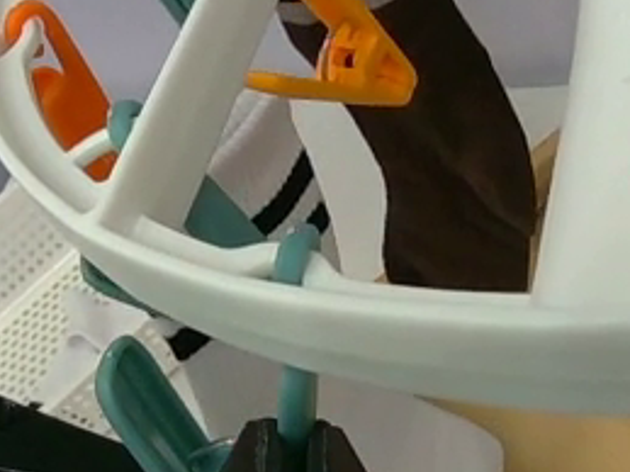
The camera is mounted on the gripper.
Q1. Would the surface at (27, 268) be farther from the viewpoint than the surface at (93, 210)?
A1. Yep

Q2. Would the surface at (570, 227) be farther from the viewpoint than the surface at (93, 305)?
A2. Nope

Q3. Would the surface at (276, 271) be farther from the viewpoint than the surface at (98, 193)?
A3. Nope

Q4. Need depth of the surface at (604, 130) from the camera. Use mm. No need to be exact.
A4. About 117 millimeters.

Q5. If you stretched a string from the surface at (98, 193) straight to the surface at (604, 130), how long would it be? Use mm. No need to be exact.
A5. I'd say 81 millimeters.

